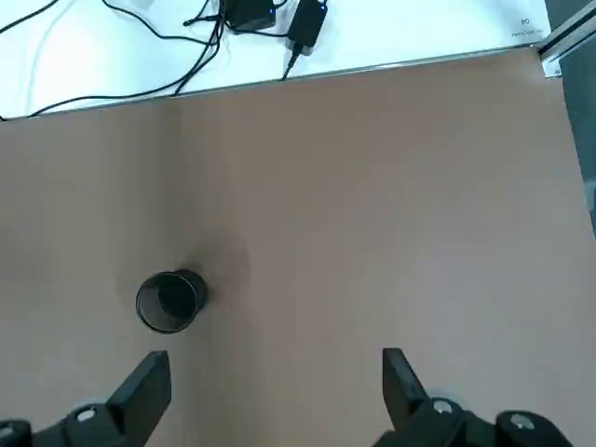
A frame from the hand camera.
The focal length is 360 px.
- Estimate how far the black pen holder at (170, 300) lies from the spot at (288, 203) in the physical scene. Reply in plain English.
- It's about 26.0 centimeters.
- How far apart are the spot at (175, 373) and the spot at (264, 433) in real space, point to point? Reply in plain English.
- 18.3 centimeters or so.
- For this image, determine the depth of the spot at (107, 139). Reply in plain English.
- 62.6 centimeters, roughly.
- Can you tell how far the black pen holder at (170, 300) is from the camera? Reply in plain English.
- It's 61.1 centimeters away.
